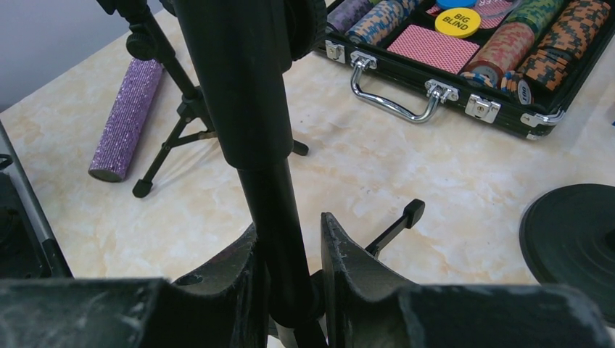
the spot at (36, 200) observed depth ... 384 mm.
camera-to-spot at (526, 111) distance ... 273 mm.
Euclidean the spot at (507, 116)–the spot at (484, 54) ... 70 mm.
the spot at (507, 116) depth (from camera) ... 288 mm.
